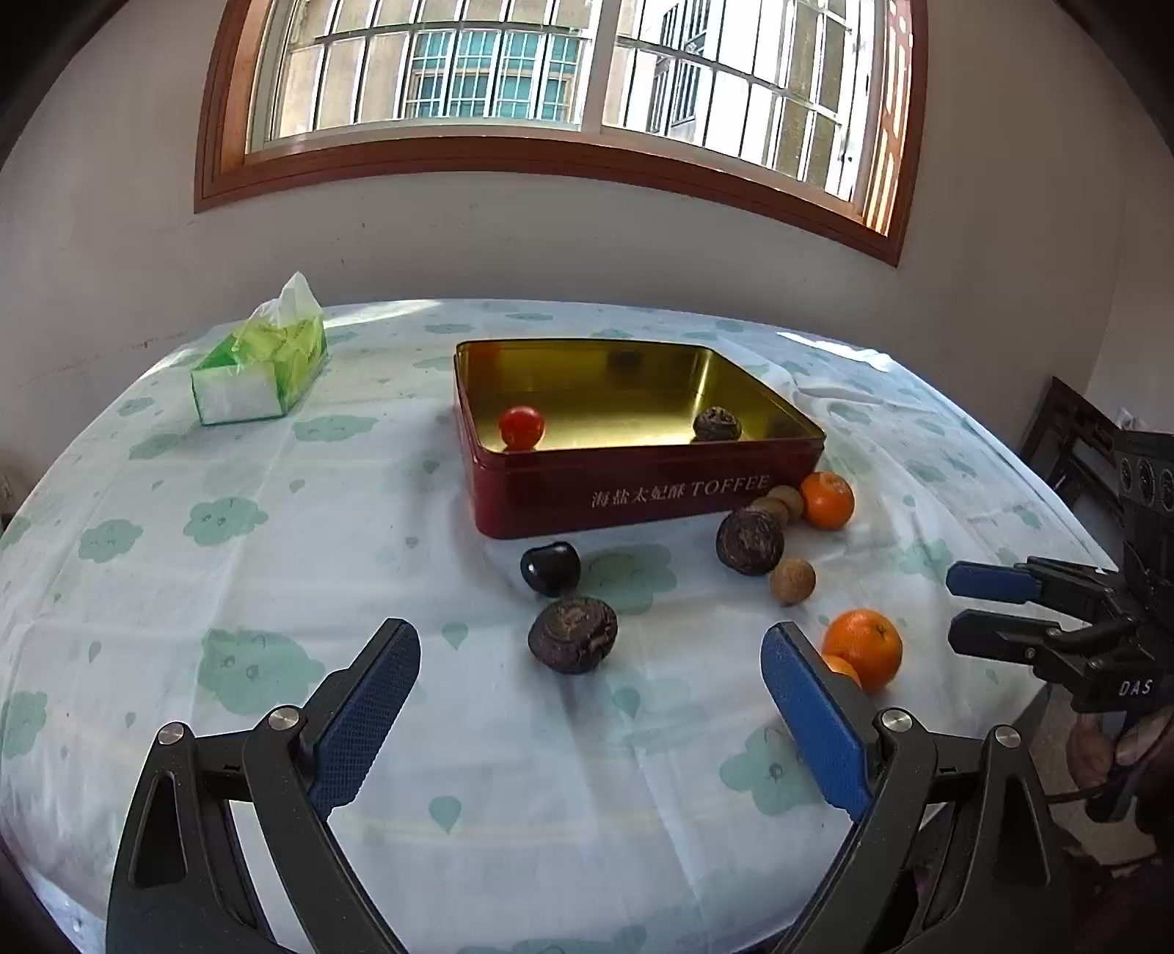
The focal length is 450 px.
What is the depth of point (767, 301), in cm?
84.1
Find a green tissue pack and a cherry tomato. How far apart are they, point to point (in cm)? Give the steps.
Green tissue pack: pixel (258, 372), depth ≈ 28.0 cm
Cherry tomato: pixel (519, 425), depth ≈ 29.0 cm
Difference in the image plane ≈ 22.5 cm
Depth difference = 29.0 - 28.0 = 1.0 cm
Total distance = √(difference in the image plane² + depth difference²) = √(22.5² + 1.0²) = 22.5 cm
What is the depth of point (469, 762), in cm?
13.8
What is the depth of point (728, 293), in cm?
81.8
